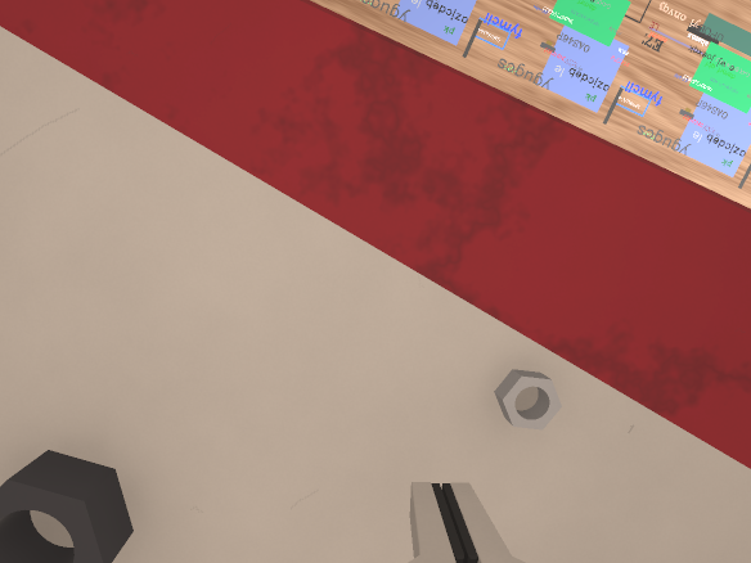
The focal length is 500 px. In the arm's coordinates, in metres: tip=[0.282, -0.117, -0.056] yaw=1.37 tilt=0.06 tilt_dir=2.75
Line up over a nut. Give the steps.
Nut: at (540, 406)
Going straight down, the gripper lands at: (421, 455)
Error right in the image ≈ 0.036 m
Error up in the image ≈ 0.019 m
Image right, in the arm's axes = (cos(yaw), sin(yaw)) = (cos(1.37), sin(1.37)) = (0.199, 0.980)
Image up, in the arm's axes = (-sin(yaw), cos(yaw)) = (-0.980, 0.199)
Move = error right × image right + error up × image up = 0.036 × (0.199, 0.980) + 0.019 × (-0.980, 0.199) = (-0.011, 0.039) m
New position = tip + move = (0.282, -0.117) + (-0.011, 0.039) = (0.271, -0.078) m
Length of the move = √((-0.011)² + 0.039²) = 0.041 m
Lined up before moving (within 0.02 m)? 0.041 ≥ 0.02, so no
